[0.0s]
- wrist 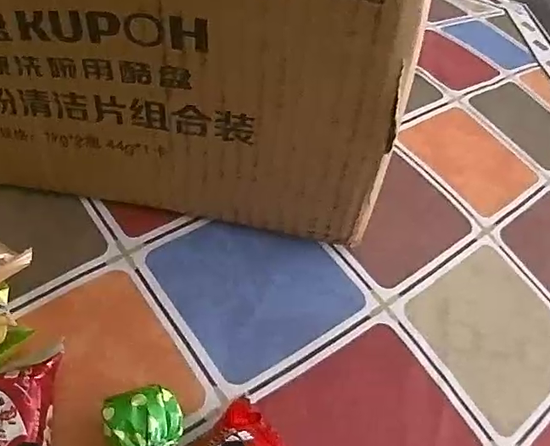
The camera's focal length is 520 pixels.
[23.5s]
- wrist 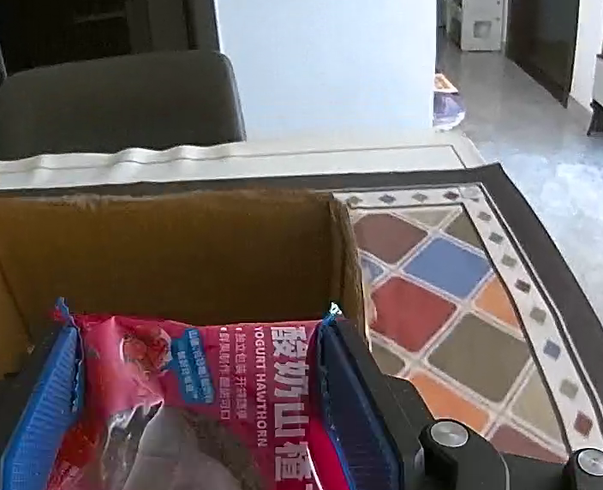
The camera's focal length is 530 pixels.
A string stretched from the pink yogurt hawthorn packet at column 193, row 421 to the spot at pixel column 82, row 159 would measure 64.0cm.
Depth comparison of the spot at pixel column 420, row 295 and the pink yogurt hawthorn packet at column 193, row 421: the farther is the spot at pixel column 420, row 295.
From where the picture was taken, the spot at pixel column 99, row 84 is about 68.0cm away.
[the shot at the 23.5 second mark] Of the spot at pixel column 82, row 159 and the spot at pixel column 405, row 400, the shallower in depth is the spot at pixel column 405, row 400.
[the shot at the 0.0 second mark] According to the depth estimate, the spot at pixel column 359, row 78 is 15.3cm from the camera.
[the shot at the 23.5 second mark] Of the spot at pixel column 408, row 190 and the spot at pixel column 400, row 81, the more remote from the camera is the spot at pixel column 400, row 81.
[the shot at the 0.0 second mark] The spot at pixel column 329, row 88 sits 15.8cm from the camera.
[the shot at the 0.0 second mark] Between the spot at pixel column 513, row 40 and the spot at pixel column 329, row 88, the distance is 33.4cm.
